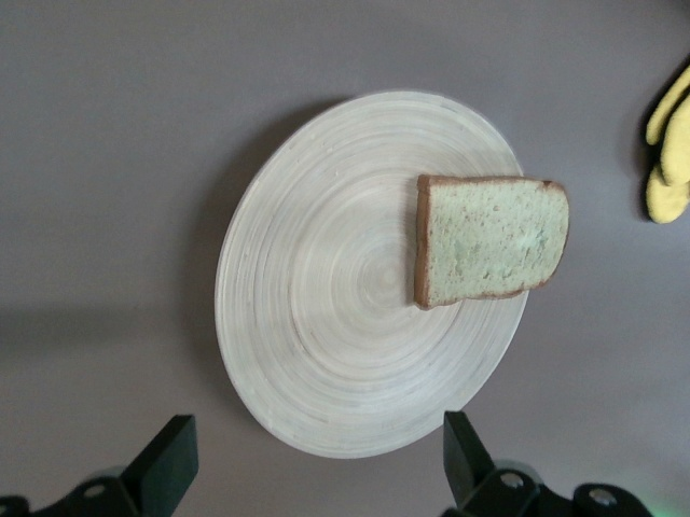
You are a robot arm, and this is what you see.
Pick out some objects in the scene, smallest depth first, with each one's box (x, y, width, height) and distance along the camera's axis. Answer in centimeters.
- round white wooden plate: [216, 92, 311, 366], 34.8 cm
- bread slice: [414, 174, 155, 134], 36.7 cm

